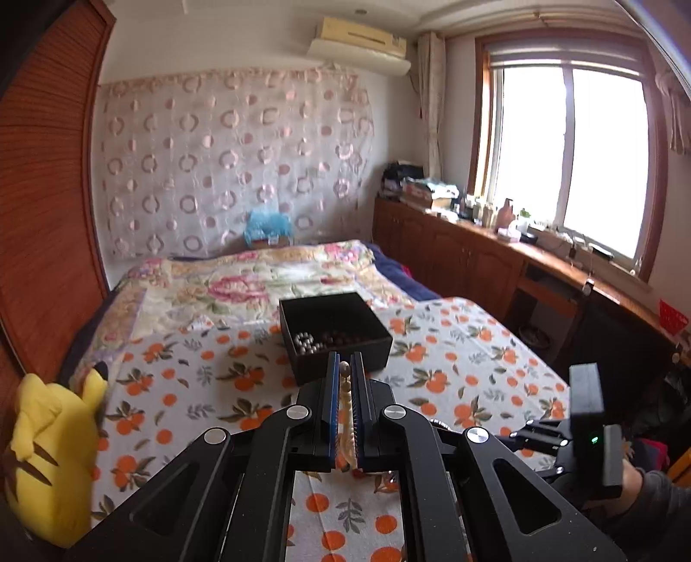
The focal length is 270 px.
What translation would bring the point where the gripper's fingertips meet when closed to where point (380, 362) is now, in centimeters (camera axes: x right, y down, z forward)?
(4.8, 5.9, 22.3)

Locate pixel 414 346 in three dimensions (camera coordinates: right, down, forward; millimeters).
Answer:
(111, 83, 412)

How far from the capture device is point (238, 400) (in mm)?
289

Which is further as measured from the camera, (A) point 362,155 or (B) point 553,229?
(A) point 362,155

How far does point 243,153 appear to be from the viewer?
1724mm

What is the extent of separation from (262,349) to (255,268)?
101.3 cm

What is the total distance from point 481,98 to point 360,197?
4.619 ft

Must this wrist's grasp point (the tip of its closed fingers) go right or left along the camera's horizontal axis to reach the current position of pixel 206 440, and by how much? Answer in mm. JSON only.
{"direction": "left", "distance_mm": 40}

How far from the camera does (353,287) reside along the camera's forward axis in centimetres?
120.0

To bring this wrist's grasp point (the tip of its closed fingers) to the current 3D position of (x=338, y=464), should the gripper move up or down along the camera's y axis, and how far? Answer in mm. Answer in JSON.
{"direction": "down", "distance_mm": 139}

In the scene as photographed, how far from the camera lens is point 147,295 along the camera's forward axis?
0.925 m

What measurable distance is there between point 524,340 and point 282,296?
1.411 meters

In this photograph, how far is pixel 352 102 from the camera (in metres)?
1.822

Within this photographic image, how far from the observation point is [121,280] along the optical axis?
1012 millimetres

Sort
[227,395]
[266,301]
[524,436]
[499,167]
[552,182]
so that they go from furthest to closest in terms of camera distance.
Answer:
[499,167]
[552,182]
[266,301]
[227,395]
[524,436]

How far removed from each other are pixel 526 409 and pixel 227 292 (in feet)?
3.690

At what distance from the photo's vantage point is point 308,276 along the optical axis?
4.162 ft

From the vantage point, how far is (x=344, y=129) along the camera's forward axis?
6.294 ft

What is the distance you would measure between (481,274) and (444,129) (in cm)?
139.0

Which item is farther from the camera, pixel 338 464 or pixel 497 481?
pixel 338 464

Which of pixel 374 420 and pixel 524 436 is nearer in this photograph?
pixel 374 420

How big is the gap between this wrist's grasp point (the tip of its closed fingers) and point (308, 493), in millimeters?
172

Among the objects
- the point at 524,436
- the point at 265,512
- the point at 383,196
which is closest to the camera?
the point at 265,512

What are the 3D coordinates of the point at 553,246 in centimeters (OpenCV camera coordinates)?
(128.5, -29.5, 125.8)

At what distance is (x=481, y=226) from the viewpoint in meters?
1.605

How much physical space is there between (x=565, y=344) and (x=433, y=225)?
4.139ft

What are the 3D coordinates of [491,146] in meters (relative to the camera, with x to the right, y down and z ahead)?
(1.163, -1.175, 1.648)
